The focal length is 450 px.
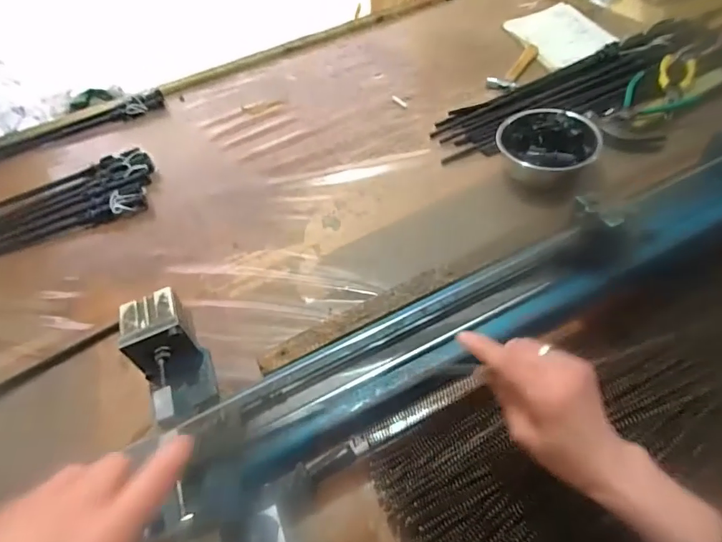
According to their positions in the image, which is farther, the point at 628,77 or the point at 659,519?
the point at 628,77

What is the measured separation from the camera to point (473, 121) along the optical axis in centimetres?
77.1

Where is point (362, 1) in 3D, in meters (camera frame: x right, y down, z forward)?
(0.009, -1.234, 2.008)

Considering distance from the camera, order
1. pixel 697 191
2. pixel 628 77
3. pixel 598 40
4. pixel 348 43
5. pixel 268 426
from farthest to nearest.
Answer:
pixel 348 43 → pixel 598 40 → pixel 628 77 → pixel 697 191 → pixel 268 426

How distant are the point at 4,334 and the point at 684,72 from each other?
1154mm

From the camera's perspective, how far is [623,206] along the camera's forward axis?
0.427 meters

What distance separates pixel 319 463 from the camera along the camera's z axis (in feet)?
1.331

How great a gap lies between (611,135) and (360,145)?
1.335 feet

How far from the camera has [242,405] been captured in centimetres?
38.8

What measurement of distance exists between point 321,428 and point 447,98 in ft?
2.206

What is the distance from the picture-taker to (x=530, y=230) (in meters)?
0.587

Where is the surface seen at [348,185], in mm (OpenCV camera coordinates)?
(-19, -141, 734)

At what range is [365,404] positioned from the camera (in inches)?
16.59

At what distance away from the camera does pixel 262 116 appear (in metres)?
0.887

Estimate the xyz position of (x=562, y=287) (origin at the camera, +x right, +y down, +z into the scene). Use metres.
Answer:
(0.206, 0.016, 0.450)

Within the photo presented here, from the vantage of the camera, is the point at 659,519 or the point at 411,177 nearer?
the point at 659,519

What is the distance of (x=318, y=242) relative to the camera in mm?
672

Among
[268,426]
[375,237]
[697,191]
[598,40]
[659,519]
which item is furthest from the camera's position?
[598,40]

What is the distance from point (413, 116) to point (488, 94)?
0.521ft

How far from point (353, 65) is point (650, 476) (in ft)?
2.967

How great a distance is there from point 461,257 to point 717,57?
0.594 metres

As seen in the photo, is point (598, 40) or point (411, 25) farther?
point (411, 25)

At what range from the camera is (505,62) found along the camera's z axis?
2.986 feet
